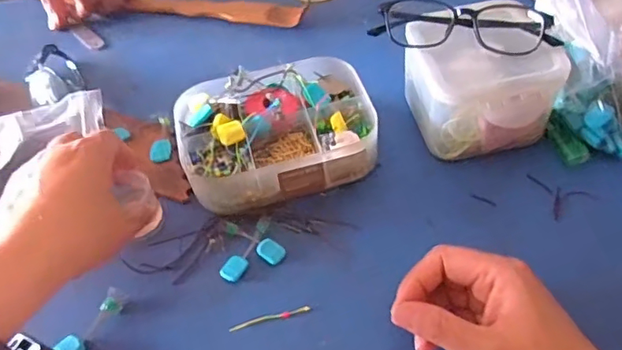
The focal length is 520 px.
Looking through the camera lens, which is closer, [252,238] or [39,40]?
[252,238]

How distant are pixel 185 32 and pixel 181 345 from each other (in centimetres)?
35.9

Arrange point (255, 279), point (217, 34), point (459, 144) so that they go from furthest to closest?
1. point (217, 34)
2. point (459, 144)
3. point (255, 279)

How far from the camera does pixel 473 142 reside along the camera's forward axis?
1.367 ft

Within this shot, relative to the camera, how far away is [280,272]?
0.374 m

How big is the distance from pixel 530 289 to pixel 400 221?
0.430ft

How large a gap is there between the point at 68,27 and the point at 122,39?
0.073 m

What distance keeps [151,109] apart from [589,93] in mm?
378

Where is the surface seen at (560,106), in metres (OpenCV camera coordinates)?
(0.203, -0.055, 0.410)

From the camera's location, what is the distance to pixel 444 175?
1.379 ft

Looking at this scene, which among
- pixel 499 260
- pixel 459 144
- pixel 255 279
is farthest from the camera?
pixel 459 144

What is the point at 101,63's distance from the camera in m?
0.555

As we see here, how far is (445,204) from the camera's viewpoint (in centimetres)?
40.2

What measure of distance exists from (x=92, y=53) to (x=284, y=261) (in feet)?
1.118

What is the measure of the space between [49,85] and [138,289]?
239mm

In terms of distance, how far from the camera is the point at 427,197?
40.8 cm

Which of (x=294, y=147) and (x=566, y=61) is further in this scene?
(x=294, y=147)

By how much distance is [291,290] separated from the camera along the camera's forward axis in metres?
0.364

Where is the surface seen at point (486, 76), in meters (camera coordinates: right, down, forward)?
(0.146, -0.082, 0.424)

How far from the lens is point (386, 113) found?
46.7cm

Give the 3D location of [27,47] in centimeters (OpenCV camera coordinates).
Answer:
(-30.4, -13.7, 58.5)

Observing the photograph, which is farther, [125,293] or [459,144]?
[459,144]

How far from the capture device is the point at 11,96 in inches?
21.23
